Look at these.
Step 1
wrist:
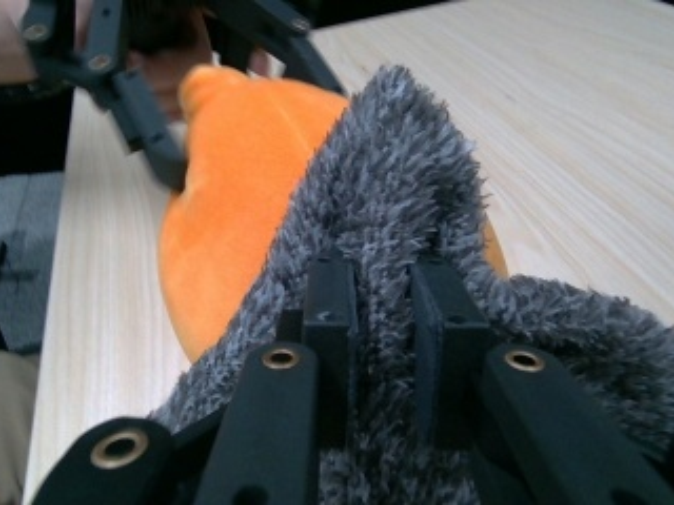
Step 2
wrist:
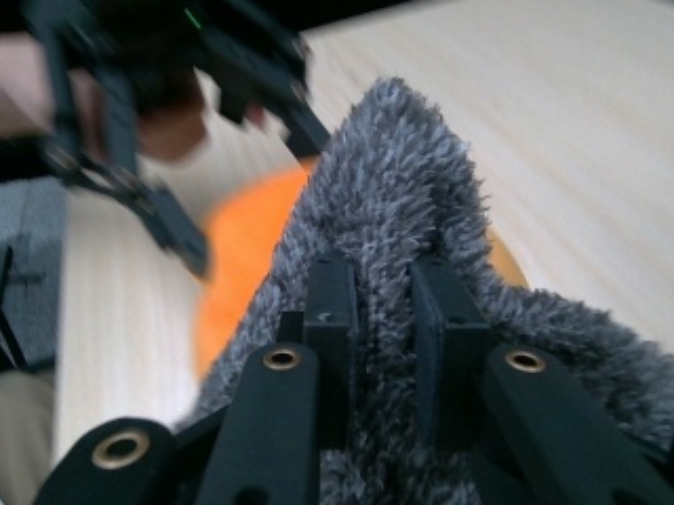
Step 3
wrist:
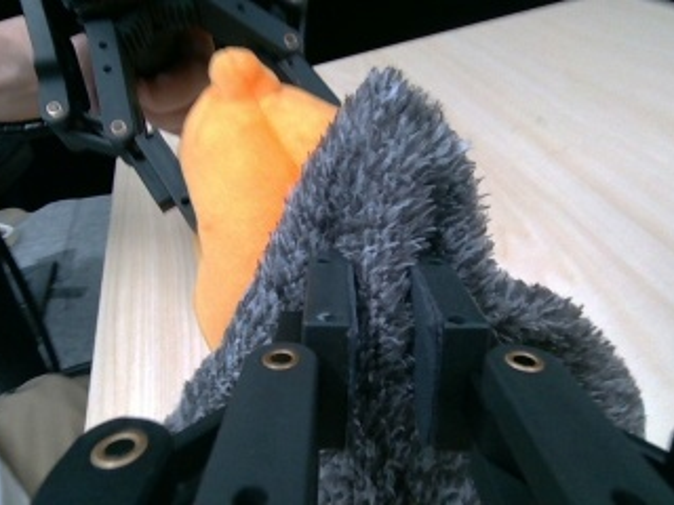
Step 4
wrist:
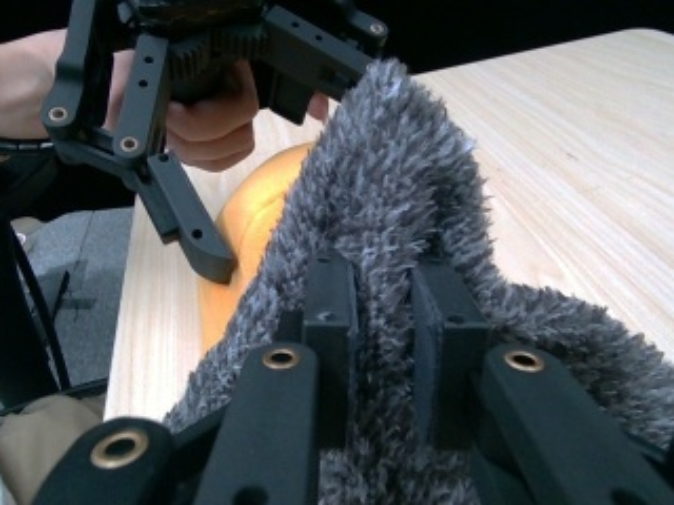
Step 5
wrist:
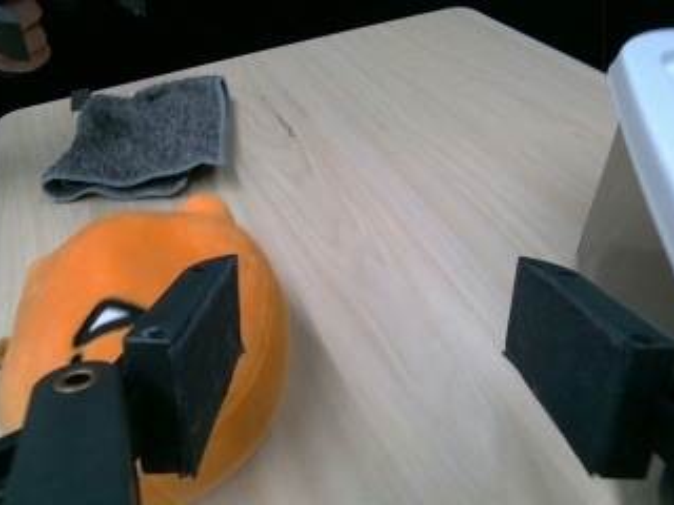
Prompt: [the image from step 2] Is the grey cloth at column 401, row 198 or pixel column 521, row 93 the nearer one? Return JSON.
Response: {"estimate": "grey cloth at column 401, row 198"}

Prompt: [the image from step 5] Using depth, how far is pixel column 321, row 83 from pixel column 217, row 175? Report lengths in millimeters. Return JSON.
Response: {"estimate_mm": 183}

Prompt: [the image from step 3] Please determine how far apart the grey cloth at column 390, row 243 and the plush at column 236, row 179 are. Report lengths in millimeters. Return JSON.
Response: {"estimate_mm": 75}

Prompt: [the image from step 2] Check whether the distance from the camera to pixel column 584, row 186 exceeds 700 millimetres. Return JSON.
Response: {"estimate": false}

